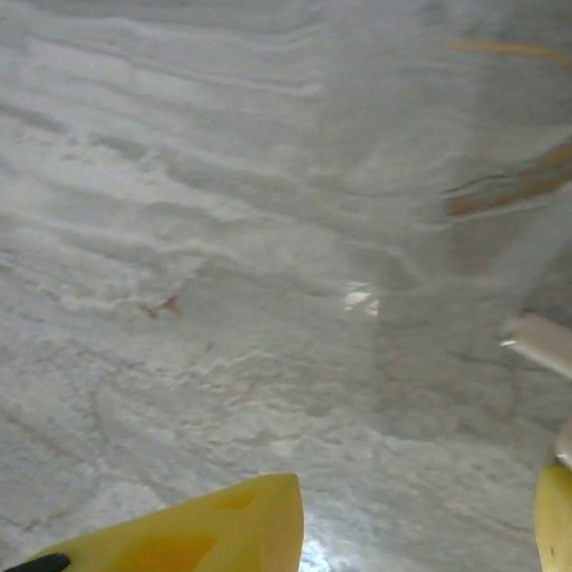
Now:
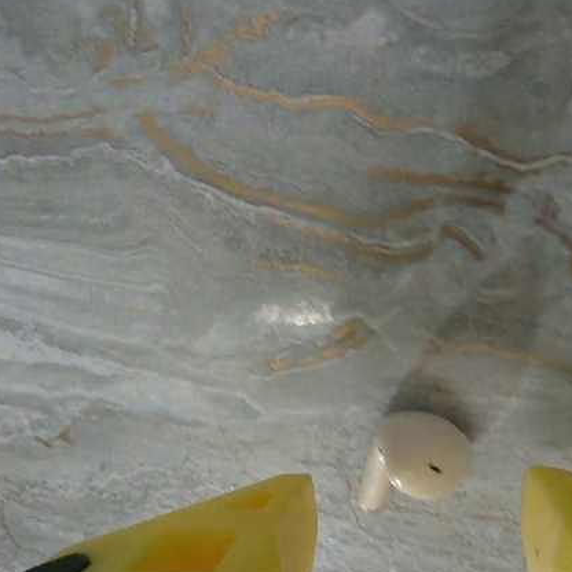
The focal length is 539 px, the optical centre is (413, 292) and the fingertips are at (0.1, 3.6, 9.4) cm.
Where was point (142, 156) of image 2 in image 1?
out of view
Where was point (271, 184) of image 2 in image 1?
out of view
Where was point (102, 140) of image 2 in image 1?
out of view
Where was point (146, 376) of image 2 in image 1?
[279, 222]
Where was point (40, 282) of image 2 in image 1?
[174, 88]
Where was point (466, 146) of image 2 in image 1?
out of view
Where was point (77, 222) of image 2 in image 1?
out of view
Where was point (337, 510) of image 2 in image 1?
[493, 432]
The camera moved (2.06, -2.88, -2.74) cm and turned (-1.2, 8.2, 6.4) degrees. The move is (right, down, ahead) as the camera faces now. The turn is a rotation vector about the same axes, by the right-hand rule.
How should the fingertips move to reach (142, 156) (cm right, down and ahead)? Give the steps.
In image 1: out of view, so can't triangulate
Depth by eye ~ 9.2 cm
Right of the camera = (x - centre x) * depth / focal length = (142 - 413) * 9.2 / 539 = -4.6 cm
Down from the camera = (y - centre y) * depth / focal length = (156 - 292) * 9.2 / 539 = -2.3 cm
Offset = (right, down, depth) - fingertips = (-4.6, -2.3, 9.2) - (0.1, 3.6, 9.4) = (-4.7, -5.9, -0.2) cm
If I closed now, would that point be between the fingertips? no
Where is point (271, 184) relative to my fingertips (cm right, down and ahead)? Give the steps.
In image 1: out of view, so can't triangulate
Depth by eye ~ 9.0 cm
Right of the camera = (x - centre x) * depth / focal length = (271 - 413) * 9.0 / 539 = -2.4 cm
Down from the camera = (y - centre y) * depth / focal length = (184 - 292) * 9.0 / 539 = -1.8 cm
Offset = (right, down, depth) - fingertips = (-2.4, -1.8, 9.0) - (0.1, 3.6, 9.4) = (-2.5, -5.4, -0.4) cm
If I closed now, would that point be between the fingertips? no
